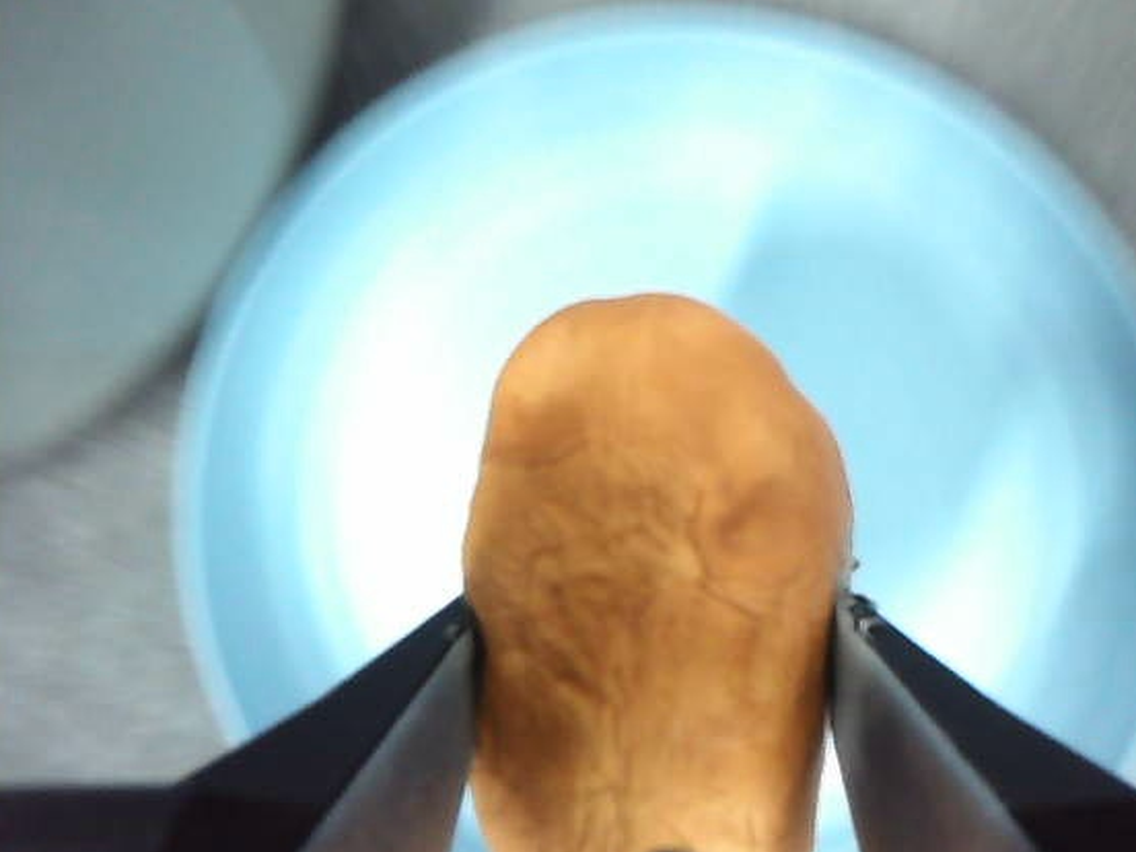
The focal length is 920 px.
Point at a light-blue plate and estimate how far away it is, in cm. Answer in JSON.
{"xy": [760, 163], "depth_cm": 19.7}
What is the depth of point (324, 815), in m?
0.08
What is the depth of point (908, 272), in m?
0.20
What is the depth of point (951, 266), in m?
0.19
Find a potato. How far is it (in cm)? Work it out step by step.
Position in the image: (655, 554)
Edges: (476, 614), (830, 614)
Apparent span = 830 − 476 = 354 px
Physical span ≈ 4.4 cm
Depth = focal length × physical span ÷ apparent span = 920 × 4.4 ÷ 354 = 11.4 cm
